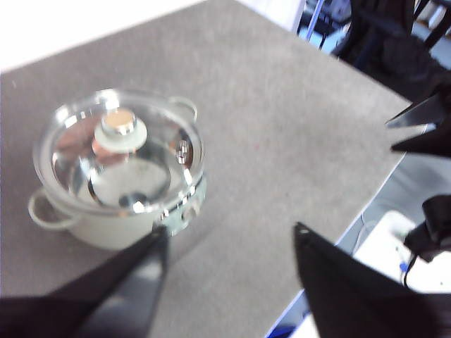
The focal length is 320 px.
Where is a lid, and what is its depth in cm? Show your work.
Position in the image: (118, 151)
Edge pixels: (34, 152), (202, 152)
Size in the image = 202 - 34 = 168 px
Physical size ~ 24.0 cm
Distance from the camera = focal length * physical size / size in the image = 320 * 24.0 / 168 = 45.7 cm
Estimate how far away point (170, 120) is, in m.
0.553
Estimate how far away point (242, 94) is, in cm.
80.0
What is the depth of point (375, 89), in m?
0.892
